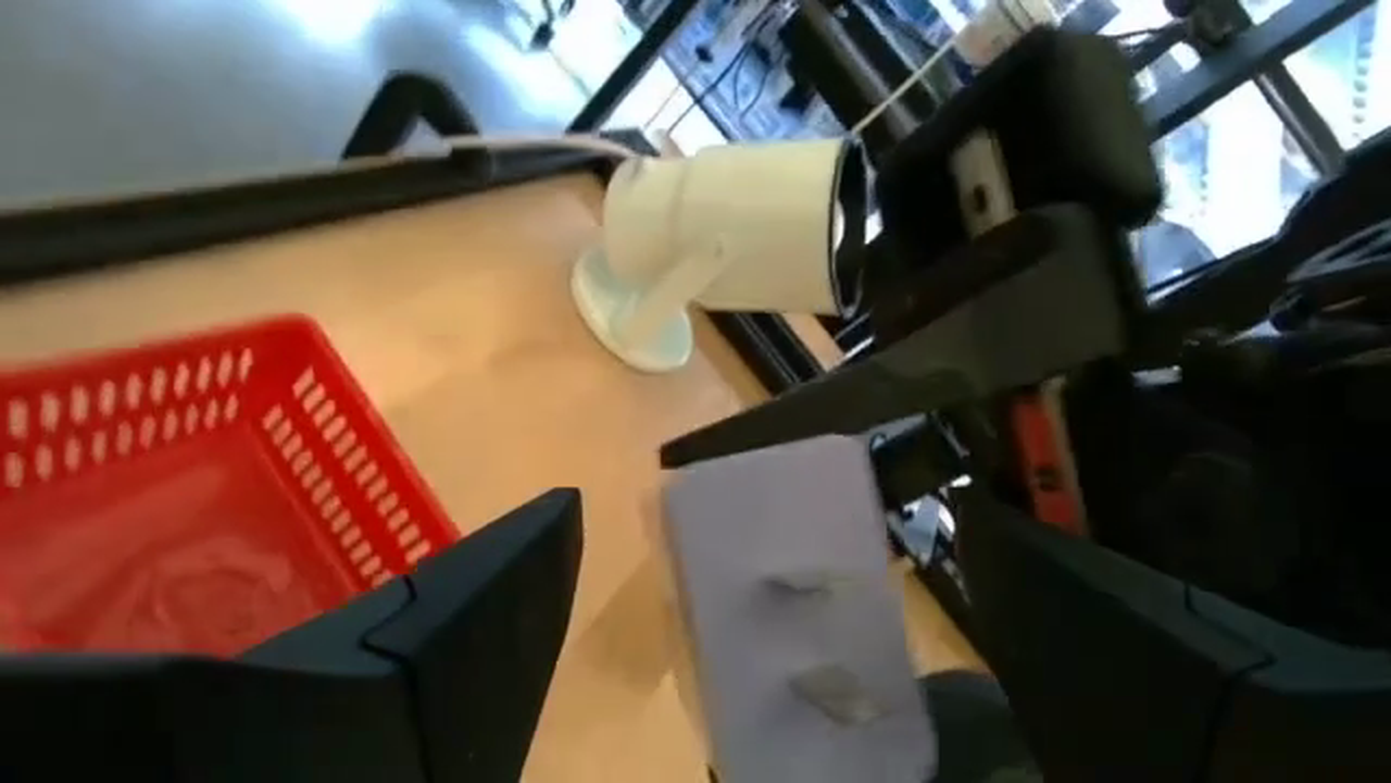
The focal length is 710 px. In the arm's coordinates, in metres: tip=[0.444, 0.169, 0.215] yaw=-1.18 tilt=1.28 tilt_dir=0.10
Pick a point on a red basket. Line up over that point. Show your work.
Red basket: at (220, 503)
Going straight down, the gripper lands at: (767, 521)
Gap right in the image: about -0.058 m
Gap up in the image: about 0.094 m
Image right, in the arm's axes = (cos(yaw), sin(yaw)) = (cos(-1.18), sin(-1.18)) = (0.381, -0.925)
Image up, in the arm's axes = (-sin(yaw), cos(yaw)) = (0.925, 0.381)
Move = gap right * image right + gap up * image up = -0.058 * (0.381, -0.925) + 0.094 * (0.925, 0.381) = (0.065, 0.089) m
New position = tip + move = (0.444, 0.169) + (0.065, 0.089) = (0.509, 0.258) m
Length of the move = sqrt(0.065^2 + 0.089^2) = 0.110 m
Already lined up (within 0.02 m)? 0.110 >= 0.02, so no
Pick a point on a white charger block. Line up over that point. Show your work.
White charger block: at (809, 699)
Going straight down, the gripper lands at: (767, 521)
Gap right in the image: about 0.003 m
Gap up in the image: about -0.027 m
Image right, in the arm's axes = (cos(yaw), sin(yaw)) = (cos(-1.18), sin(-1.18)) = (0.381, -0.925)
Image up, in the arm's axes = (-sin(yaw), cos(yaw)) = (0.925, 0.381)
Move = gap right * image right + gap up * image up = 0.003 * (0.381, -0.925) + (-0.027) * (0.925, 0.381) = (-0.024, -0.013) m
New position = tip + move = (0.444, 0.169) + (-0.024, -0.013) = (0.420, 0.156) m
Length of the move = sqrt((-0.024)^2 + (-0.013)^2) = 0.027 m
Already lined up (within 0.02 m)? 0.027 >= 0.02, so no
